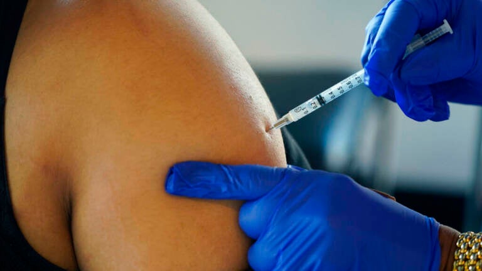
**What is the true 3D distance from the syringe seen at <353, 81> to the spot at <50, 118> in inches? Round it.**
~6 in

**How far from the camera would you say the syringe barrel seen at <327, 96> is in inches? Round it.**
~15 in

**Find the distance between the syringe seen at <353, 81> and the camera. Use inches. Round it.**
~15 in

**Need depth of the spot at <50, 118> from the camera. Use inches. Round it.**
~12 in

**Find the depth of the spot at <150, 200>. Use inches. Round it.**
~12 in

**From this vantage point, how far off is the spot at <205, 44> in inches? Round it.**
~13 in

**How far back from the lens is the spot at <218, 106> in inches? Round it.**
~13 in

